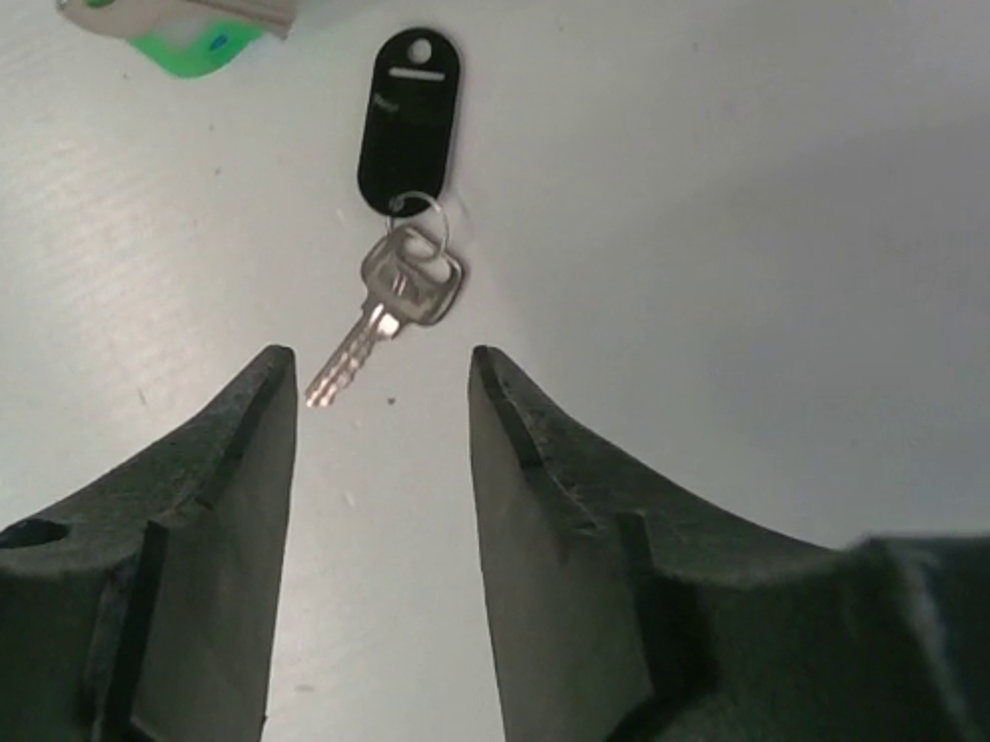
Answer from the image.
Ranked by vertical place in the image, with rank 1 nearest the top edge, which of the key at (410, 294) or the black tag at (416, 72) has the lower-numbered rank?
the black tag
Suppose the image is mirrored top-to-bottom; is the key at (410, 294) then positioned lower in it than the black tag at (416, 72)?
no
